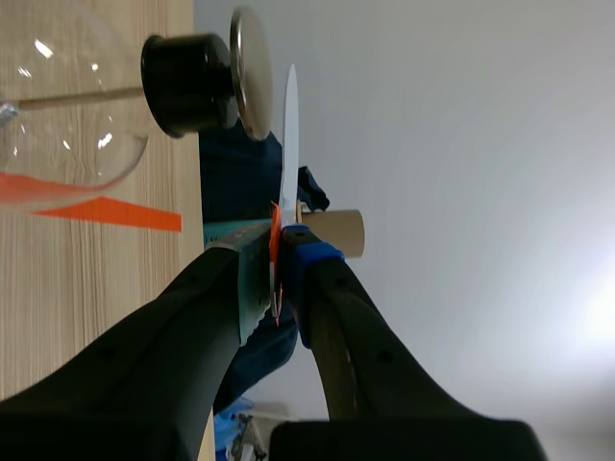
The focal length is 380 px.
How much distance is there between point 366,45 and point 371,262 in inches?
27.02

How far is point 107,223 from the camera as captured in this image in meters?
0.29

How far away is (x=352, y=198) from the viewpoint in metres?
1.11

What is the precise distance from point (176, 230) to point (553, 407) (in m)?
2.27

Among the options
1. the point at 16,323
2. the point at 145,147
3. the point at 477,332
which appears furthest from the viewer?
the point at 477,332

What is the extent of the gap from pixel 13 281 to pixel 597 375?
2.19 m

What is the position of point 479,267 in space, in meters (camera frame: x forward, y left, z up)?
(1.277, -0.568, -0.134)

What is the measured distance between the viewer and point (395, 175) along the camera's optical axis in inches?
41.69

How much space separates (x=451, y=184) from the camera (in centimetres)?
107.3

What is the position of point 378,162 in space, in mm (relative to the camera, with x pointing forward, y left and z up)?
(1036, -177, 180)

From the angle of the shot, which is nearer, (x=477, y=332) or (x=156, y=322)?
(x=156, y=322)

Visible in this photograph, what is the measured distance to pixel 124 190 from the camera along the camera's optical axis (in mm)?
312

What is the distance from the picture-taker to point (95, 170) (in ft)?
0.91

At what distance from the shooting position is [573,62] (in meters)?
0.88

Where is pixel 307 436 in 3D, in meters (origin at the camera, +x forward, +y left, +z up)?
(0.043, 0.001, -0.024)

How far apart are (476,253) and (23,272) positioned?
1241 mm

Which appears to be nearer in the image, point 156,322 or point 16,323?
point 156,322

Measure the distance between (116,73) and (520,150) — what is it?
1.08 metres

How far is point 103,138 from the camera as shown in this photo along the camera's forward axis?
0.29 metres

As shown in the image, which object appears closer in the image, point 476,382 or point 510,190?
point 510,190

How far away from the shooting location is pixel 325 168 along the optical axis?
1046 millimetres

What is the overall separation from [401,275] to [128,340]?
1.31 metres

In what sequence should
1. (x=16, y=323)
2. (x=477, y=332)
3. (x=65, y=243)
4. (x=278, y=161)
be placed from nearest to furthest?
1. (x=16, y=323)
2. (x=65, y=243)
3. (x=278, y=161)
4. (x=477, y=332)
